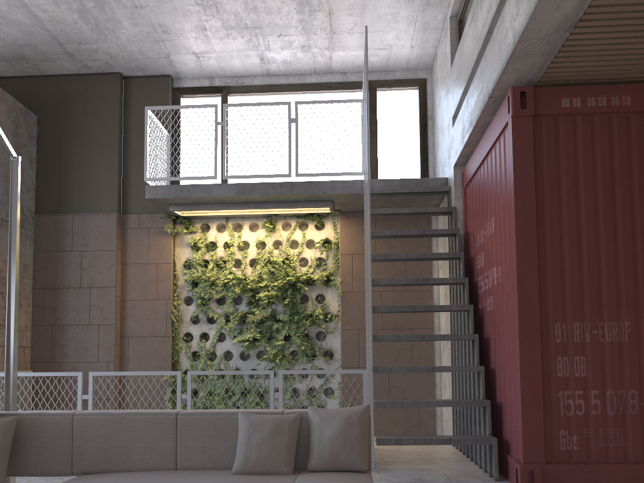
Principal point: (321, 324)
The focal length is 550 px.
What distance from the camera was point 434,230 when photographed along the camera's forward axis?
594 centimetres

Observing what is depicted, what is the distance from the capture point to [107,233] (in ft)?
24.6

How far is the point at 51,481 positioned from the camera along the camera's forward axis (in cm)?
513

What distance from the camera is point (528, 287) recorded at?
164 inches

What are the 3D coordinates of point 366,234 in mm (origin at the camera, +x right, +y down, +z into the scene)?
(481, -980, 5983)

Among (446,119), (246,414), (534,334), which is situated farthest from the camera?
(446,119)

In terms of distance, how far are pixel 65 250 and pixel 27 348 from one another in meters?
1.40

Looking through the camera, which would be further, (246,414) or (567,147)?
(567,147)

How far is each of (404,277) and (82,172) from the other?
462cm

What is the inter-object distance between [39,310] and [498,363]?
19.7ft

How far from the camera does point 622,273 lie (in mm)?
4176

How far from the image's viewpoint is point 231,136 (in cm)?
777

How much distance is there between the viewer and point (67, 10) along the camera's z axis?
20.7 feet

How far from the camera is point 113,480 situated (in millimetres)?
2941

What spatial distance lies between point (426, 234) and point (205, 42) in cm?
380

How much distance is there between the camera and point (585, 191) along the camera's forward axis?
4228mm

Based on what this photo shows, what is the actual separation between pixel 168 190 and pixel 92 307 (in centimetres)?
199

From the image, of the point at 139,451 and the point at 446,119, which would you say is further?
the point at 446,119

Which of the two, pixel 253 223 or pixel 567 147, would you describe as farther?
pixel 253 223

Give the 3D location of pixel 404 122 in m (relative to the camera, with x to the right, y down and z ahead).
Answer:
(1.14, -2.81, 7.66)

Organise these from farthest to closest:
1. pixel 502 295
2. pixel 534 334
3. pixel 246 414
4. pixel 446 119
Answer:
pixel 446 119
pixel 502 295
pixel 534 334
pixel 246 414

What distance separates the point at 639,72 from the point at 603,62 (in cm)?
37

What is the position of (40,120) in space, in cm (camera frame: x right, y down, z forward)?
(-391, -284, 767)
